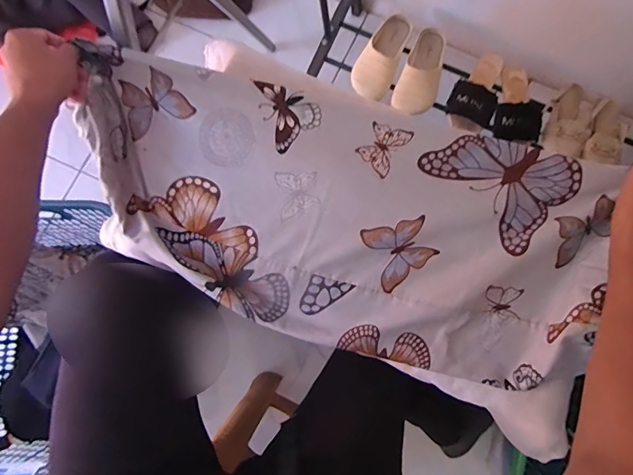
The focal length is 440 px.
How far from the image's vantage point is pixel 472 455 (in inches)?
40.49

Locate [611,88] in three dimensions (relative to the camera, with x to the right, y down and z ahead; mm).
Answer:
(785, -397, 1075)

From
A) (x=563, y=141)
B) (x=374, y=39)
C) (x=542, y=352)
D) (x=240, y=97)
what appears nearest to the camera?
(x=542, y=352)

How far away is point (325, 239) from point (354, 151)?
124mm

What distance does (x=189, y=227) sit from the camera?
24.30 inches

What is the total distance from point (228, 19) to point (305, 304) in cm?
97.7

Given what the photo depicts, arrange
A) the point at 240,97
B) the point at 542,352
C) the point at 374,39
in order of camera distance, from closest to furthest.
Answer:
1. the point at 542,352
2. the point at 240,97
3. the point at 374,39

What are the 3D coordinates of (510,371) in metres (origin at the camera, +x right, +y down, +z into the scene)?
(0.249, 0.172, 0.537)

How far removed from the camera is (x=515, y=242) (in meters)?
0.55

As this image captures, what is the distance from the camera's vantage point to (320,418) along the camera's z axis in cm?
60.9

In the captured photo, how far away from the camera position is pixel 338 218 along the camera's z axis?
585 mm

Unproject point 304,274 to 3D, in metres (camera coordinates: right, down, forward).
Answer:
(-0.014, 0.049, 0.586)

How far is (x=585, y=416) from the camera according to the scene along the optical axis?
1.116ft

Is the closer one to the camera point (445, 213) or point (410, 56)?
point (445, 213)

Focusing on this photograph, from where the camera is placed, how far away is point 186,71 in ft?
1.96

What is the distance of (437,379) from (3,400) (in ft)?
3.50

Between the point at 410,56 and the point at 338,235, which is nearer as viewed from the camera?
the point at 338,235

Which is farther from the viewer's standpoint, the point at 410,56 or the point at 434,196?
the point at 410,56

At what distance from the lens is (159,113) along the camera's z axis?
621 millimetres

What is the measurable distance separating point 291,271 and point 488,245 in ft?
0.86

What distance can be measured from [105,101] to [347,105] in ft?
1.05

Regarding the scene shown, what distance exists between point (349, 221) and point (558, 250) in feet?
0.91

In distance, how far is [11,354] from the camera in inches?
45.36
